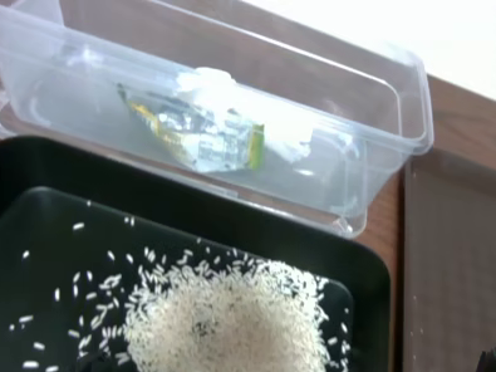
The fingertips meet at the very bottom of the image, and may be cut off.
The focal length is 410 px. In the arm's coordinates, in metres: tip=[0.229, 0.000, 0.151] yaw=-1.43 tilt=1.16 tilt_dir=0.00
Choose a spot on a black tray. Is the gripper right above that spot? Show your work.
Black tray: at (9, 209)
Where the gripper would land: below the image
Gap right in the image ~ -0.148 m
Gap up in the image ~ 0.145 m
Image right, in the arm's axes = (cos(yaw), sin(yaw)) = (cos(-1.43), sin(-1.43)) = (0.140, -0.990)
Image up, in the arm's axes = (-sin(yaw), cos(yaw)) = (0.990, 0.140)
Move = gap right * image right + gap up * image up = -0.148 * (0.140, -0.990) + 0.145 * (0.990, 0.140) = (0.123, 0.167) m
Goal = tip + move = (0.229, 0.000) + (0.123, 0.167) = (0.352, 0.167) m
Length of the move = sqrt(0.123**2 + 0.167**2) = 0.207 m
Lined up (within 0.02 m)? 0.207 >= 0.02, so no
